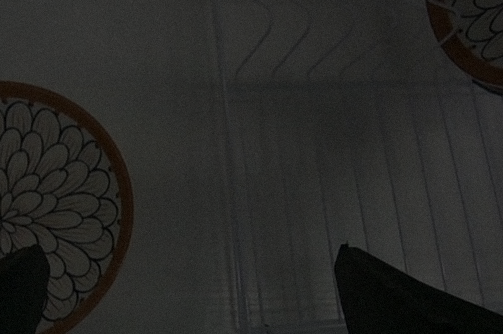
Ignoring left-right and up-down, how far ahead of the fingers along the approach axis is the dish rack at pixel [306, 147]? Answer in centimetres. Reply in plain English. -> Along where the gripper points, the separation between its tips and the dish rack at pixel [306, 147] is 22.1 centimetres.
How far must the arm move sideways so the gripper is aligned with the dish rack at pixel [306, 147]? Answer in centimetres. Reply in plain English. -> The lateral move that lines the hand up with the dish rack at pixel [306, 147] is 9.1 centimetres to the right.
